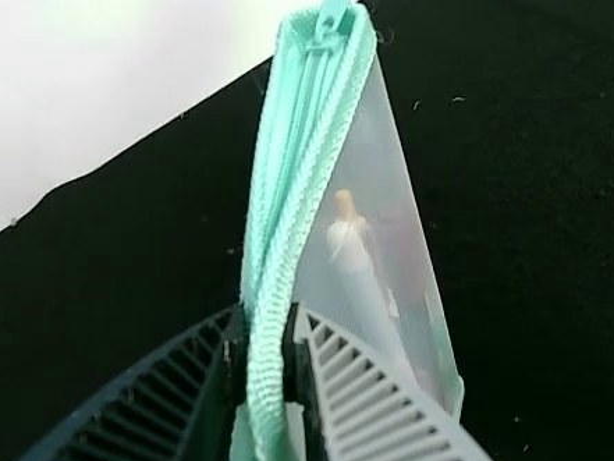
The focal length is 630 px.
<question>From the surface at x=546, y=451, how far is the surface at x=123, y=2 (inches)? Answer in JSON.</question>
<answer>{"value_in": 18.7}</answer>
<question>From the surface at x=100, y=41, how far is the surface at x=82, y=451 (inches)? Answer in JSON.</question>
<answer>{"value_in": 20.3}</answer>
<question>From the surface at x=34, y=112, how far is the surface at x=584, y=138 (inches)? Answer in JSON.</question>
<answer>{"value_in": 17.2}</answer>
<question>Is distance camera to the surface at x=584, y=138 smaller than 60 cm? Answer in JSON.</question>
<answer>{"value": true}</answer>
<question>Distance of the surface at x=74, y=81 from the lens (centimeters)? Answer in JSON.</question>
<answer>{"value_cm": 54.6}</answer>
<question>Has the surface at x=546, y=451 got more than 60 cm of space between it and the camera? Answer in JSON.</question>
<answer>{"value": false}</answer>
